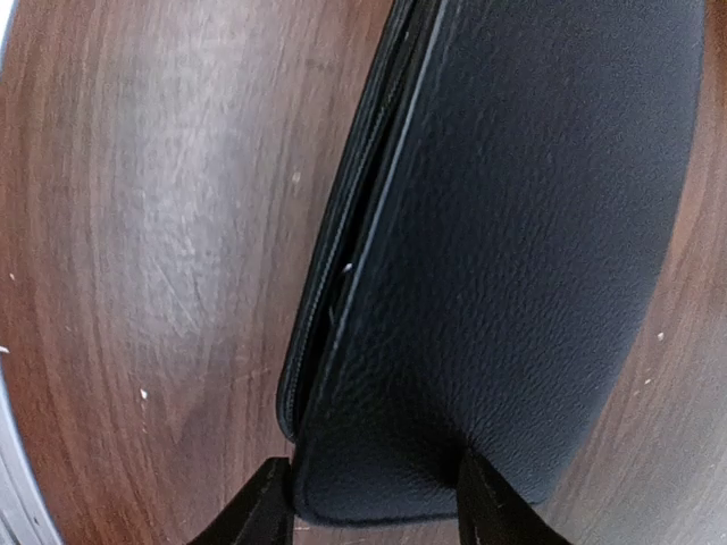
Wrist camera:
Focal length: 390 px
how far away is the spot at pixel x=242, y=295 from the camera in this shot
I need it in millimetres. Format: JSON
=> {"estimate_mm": 109}
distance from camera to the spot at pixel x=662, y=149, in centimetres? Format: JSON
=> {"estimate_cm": 10.3}
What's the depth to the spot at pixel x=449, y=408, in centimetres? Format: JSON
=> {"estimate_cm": 8.8}
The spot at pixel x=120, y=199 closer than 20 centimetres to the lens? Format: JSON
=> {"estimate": true}
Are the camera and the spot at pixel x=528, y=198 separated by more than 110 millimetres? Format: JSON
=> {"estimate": false}
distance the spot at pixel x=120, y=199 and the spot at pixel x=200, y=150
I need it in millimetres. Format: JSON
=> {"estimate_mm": 30}
